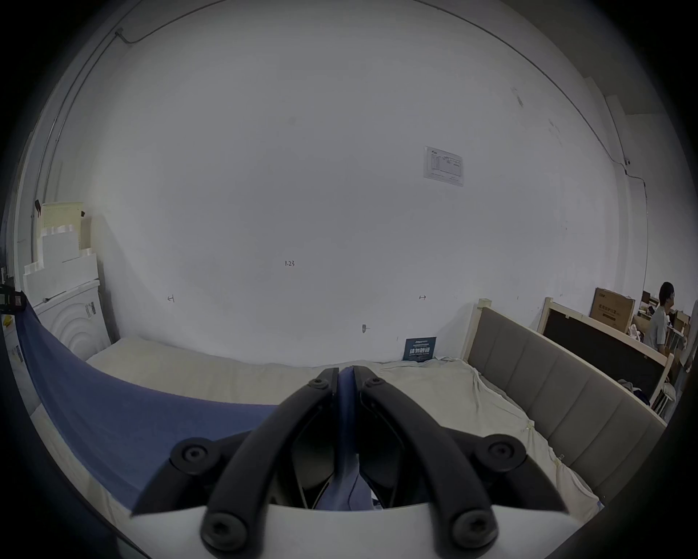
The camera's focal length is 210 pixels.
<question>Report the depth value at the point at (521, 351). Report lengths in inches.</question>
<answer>approximately 23.7 in</answer>
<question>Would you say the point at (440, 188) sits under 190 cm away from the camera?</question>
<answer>yep</answer>
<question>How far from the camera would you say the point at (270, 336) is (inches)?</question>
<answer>approximately 35.0 in</answer>
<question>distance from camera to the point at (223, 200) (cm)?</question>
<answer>approximately 74.0 cm</answer>
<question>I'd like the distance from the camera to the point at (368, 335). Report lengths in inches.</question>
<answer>approximately 37.5 in</answer>
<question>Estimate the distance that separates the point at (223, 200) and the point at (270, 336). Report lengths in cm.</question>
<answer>approximately 64.5 cm</answer>
